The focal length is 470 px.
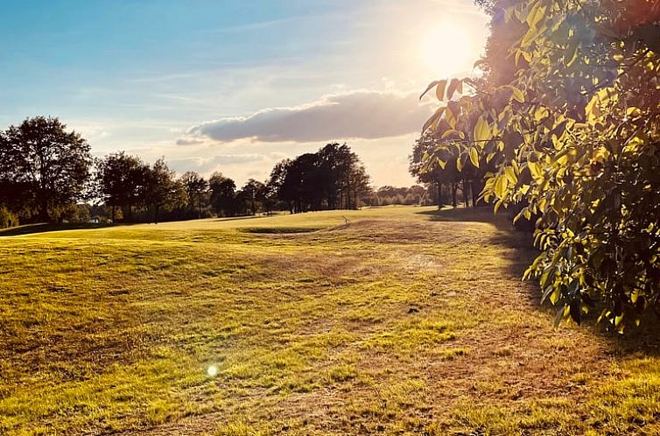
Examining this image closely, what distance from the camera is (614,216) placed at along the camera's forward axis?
214 cm

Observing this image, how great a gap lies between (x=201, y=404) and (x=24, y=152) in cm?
5450

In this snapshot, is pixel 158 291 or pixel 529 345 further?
pixel 158 291

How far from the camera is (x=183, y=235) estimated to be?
969 inches

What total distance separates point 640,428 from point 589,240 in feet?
13.1

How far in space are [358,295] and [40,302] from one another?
8176 mm

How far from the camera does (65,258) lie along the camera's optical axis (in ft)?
51.3

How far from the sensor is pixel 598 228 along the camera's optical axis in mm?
2229

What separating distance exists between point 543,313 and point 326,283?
658 cm

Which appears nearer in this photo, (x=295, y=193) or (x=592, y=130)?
(x=592, y=130)

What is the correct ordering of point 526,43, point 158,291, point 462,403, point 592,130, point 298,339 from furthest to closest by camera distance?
1. point 158,291
2. point 298,339
3. point 462,403
4. point 592,130
5. point 526,43

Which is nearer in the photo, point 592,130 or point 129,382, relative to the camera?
point 592,130

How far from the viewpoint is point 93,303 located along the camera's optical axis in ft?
39.2

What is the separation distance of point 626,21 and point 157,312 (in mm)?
11478

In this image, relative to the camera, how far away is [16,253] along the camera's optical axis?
16.0 metres

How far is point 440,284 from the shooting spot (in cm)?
1408

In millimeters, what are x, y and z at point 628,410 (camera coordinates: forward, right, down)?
(5387, 3427, 2203)

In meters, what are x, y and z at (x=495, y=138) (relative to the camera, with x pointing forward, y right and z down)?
(2.46, 0.87, -0.42)

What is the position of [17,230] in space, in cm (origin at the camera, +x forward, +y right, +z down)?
(3869, -2577, 105)

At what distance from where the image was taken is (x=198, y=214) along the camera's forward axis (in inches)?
2857

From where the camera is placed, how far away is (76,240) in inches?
771

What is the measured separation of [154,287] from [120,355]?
4461mm

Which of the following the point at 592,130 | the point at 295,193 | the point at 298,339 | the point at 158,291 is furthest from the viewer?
the point at 295,193
